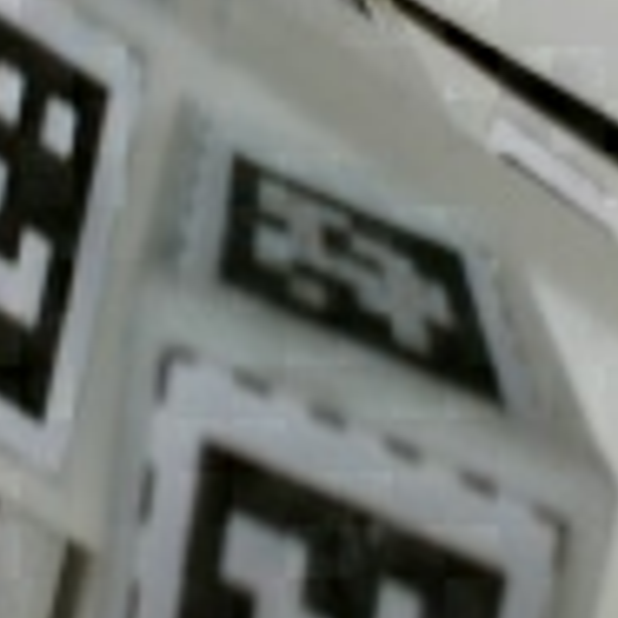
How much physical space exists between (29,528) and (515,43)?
0.091 metres

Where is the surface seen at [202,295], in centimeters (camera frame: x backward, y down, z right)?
(-6.6, 0.0, -0.7)

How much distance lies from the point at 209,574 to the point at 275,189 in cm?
2.5

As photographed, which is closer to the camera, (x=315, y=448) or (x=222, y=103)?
(x=315, y=448)

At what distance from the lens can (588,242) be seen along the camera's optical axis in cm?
11.6

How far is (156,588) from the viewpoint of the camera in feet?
0.221

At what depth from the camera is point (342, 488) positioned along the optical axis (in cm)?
6.7

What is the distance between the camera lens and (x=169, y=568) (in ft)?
0.220

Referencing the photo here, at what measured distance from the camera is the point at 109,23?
0.093 metres

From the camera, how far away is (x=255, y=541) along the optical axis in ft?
0.221

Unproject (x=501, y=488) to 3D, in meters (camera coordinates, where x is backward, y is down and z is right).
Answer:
(-0.068, 0.006, 0.012)

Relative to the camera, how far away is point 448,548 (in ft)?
0.224

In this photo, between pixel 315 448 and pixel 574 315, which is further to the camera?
pixel 574 315

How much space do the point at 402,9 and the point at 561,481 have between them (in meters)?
0.108

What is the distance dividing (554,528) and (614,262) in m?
0.053

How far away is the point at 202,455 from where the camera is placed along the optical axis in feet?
0.216

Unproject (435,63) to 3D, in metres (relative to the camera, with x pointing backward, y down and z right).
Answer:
(-0.169, -0.022, 0.020)

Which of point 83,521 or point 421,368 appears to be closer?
point 421,368

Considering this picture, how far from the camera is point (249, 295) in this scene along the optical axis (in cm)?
6.9

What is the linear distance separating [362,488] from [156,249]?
0.053 ft
